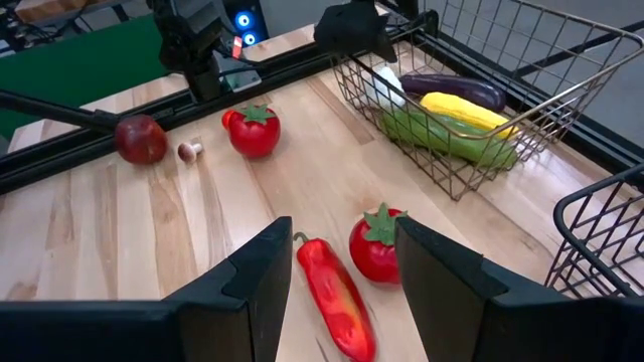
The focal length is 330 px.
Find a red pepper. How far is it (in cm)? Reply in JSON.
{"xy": [334, 291], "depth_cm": 28.1}
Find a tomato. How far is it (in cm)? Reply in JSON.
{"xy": [372, 232], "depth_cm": 27.9}
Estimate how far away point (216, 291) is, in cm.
6.1
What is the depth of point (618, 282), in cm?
16.9
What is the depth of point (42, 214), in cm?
44.7
